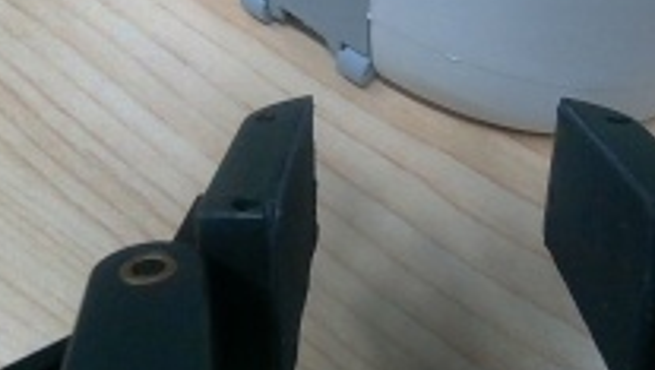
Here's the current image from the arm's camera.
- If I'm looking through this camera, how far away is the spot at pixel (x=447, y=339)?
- 0.127 meters.
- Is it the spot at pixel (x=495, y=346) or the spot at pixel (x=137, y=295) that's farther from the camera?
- The spot at pixel (x=495, y=346).
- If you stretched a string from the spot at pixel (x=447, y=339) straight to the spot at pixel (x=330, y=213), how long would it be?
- 0.034 meters.
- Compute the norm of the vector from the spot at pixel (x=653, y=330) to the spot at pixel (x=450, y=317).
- 0.057 meters.
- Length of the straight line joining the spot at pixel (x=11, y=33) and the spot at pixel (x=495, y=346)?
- 0.130 meters.
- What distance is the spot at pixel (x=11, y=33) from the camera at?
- 0.165 meters.
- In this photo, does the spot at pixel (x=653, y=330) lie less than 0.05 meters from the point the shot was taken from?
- No.
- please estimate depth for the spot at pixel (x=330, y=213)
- 0.140 meters.
